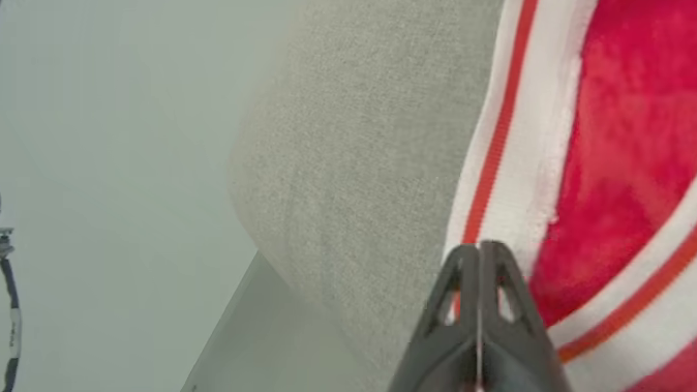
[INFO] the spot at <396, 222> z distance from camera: 23.2 cm
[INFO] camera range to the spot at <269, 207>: 34.9 cm
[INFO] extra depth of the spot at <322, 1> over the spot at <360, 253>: 17.1 cm
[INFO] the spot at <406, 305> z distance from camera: 21.0 cm
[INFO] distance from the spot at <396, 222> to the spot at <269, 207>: 13.6 cm
